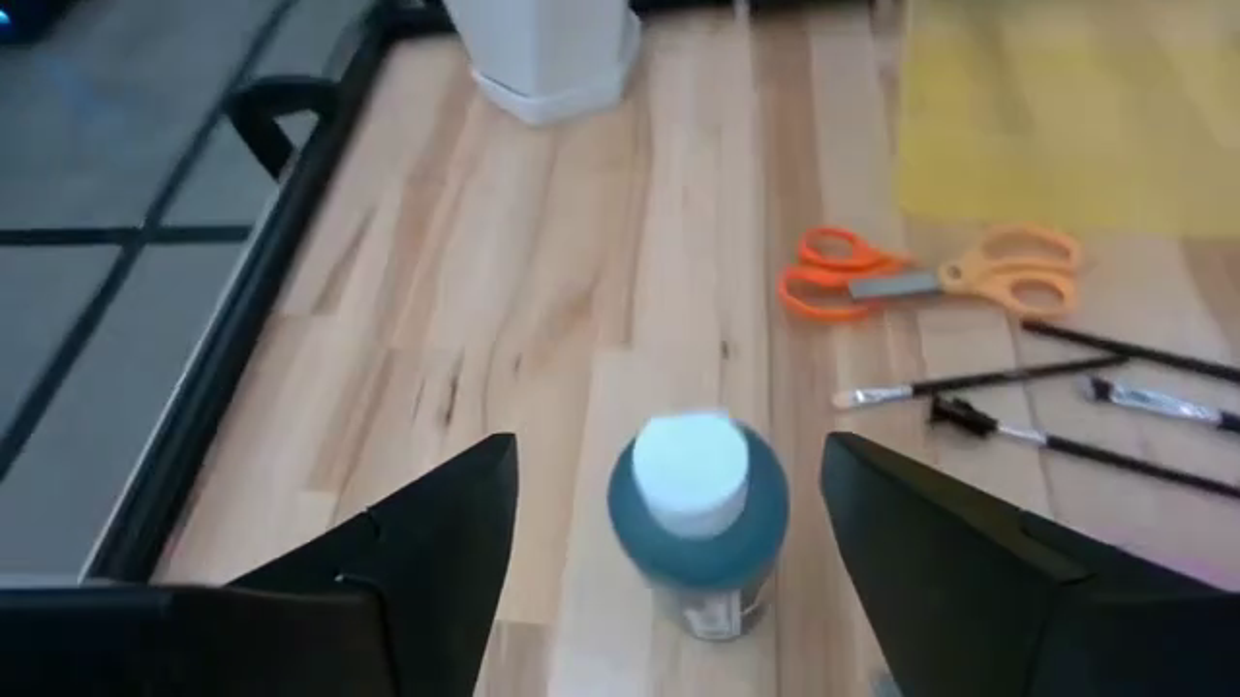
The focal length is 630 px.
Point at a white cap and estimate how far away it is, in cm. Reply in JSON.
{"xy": [690, 448], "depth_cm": 15.1}
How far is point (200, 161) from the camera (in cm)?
205.3
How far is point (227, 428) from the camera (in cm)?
37.5
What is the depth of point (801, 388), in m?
0.329
